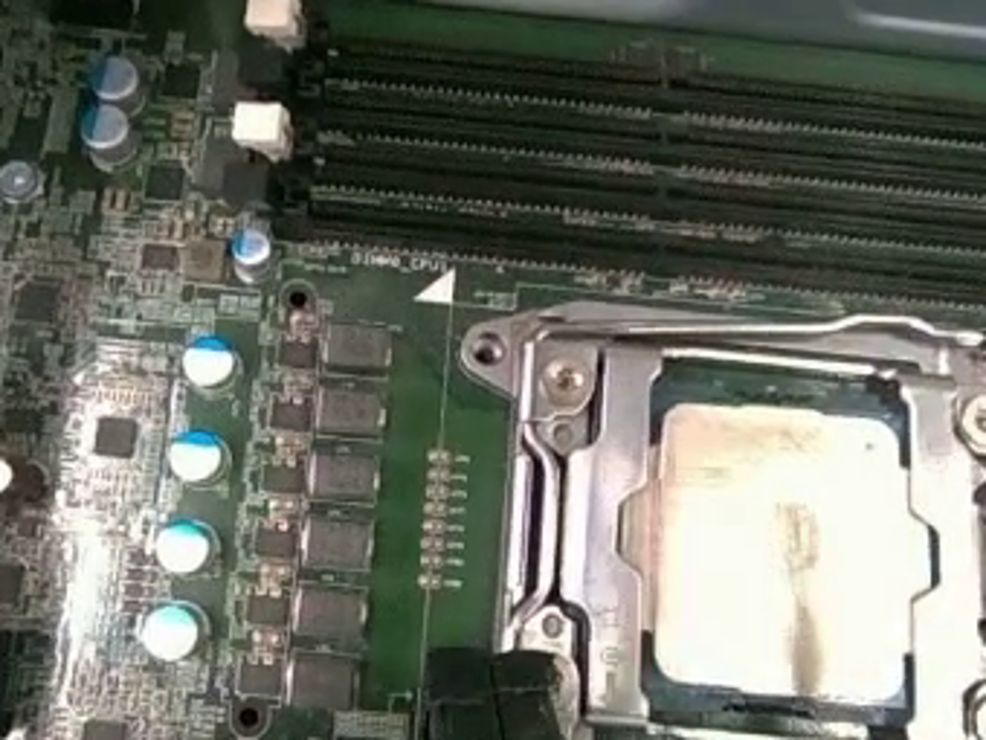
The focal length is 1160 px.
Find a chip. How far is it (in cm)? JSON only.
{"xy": [326, 610], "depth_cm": 17.3}
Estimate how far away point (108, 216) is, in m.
0.195
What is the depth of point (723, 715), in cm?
17.5
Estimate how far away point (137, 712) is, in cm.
17.4
